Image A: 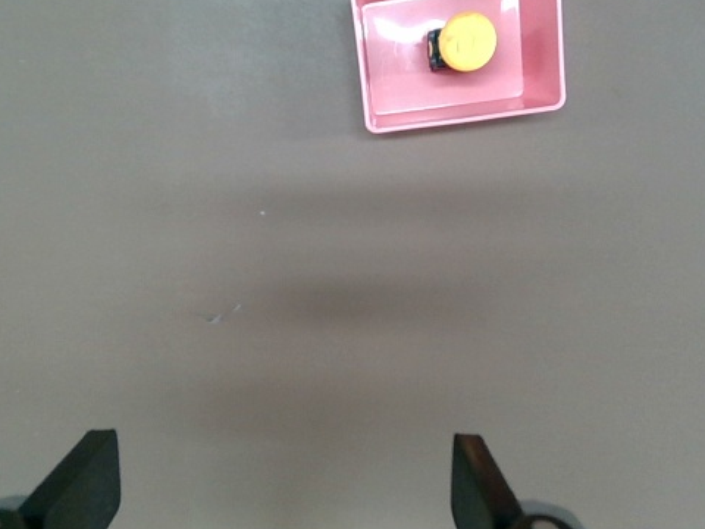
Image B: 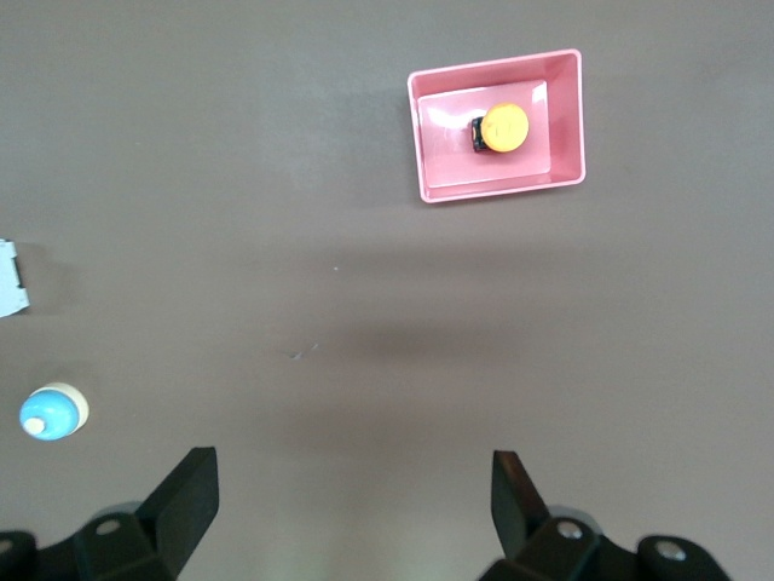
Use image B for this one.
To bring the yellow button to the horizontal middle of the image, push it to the left.
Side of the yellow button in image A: right.
